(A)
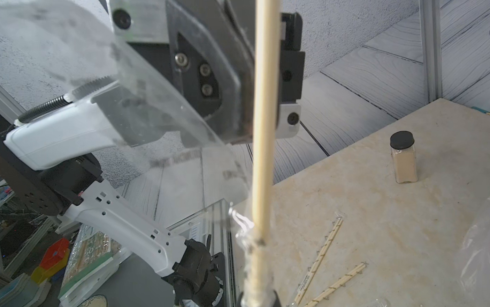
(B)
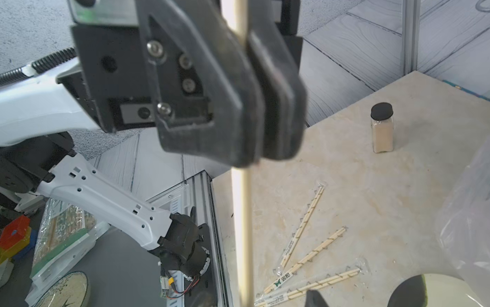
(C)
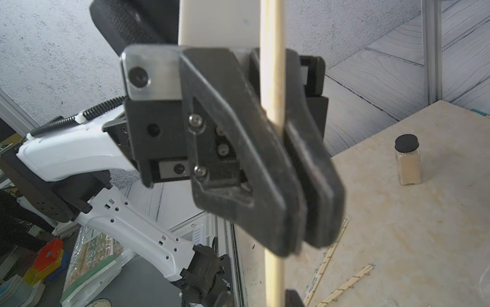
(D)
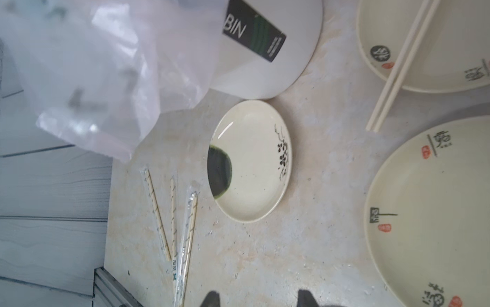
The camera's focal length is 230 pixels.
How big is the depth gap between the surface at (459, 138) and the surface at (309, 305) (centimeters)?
about 8.8 cm
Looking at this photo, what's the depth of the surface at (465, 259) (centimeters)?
about 16.2 cm
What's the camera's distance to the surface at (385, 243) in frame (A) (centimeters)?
about 41.8 cm
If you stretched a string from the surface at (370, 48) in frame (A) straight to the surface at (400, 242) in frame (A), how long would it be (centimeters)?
about 45.6 cm
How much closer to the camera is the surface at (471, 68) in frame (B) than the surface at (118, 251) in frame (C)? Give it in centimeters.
17.2 cm
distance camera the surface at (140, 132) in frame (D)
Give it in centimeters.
about 18.5 cm
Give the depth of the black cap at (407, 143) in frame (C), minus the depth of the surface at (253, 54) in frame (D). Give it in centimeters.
23.9 cm
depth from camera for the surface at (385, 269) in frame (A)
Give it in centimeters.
about 38.8 cm
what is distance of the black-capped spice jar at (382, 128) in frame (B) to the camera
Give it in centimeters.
about 48.9 cm
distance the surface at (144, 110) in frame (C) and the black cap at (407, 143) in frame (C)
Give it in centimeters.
about 51.8 cm
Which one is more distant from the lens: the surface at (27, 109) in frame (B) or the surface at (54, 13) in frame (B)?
the surface at (54, 13) in frame (B)
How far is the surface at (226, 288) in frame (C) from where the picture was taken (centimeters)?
about 50.9 cm
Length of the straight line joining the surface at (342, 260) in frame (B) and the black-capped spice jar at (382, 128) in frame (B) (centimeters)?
about 27.1 cm
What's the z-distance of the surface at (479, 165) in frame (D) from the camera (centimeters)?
about 16.0 cm
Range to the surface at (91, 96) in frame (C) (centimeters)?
about 58.1 cm
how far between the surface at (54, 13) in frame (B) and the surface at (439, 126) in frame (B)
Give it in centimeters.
about 83.8 cm
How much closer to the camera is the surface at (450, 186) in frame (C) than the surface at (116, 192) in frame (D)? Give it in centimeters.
18.9 cm
